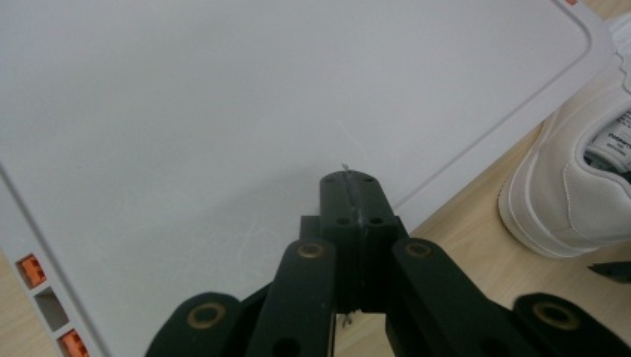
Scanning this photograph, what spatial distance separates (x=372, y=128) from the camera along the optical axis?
124 millimetres

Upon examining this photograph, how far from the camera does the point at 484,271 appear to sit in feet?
0.92

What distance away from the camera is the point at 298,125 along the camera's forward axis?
123mm

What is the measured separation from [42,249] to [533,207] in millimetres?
310

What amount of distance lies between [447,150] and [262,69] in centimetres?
7.9

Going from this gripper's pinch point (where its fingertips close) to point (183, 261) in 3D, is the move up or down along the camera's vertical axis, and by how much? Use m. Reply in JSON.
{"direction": "down", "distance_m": 0.021}

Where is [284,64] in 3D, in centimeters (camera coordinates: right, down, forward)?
(-1.2, -4.6, 13.0)

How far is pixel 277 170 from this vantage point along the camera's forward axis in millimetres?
117

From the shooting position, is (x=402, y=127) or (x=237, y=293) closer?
(x=237, y=293)

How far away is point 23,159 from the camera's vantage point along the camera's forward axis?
0.362 feet

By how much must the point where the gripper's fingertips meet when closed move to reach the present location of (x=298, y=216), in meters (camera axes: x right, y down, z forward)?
(-0.016, 0.007, 0.000)

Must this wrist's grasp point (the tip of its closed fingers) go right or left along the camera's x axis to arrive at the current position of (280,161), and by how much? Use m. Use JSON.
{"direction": "left", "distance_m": 0.023}

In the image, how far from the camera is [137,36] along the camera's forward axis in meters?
0.13

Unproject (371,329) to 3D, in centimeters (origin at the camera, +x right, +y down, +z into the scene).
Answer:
(4.6, 12.2, 25.8)

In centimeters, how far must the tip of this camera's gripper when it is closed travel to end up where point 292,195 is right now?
1.9

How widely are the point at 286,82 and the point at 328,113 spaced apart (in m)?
0.02

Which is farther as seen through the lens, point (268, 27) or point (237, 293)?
point (268, 27)

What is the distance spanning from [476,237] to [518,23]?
0.20 metres

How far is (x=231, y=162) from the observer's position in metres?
0.12

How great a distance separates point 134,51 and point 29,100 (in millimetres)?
41

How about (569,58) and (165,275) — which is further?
(569,58)

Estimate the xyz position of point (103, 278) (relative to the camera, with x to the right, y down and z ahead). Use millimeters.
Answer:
(-66, 32, 101)

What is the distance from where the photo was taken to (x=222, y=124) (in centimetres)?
12.1

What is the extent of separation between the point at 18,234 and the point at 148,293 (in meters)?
0.05

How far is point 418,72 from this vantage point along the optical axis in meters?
0.13
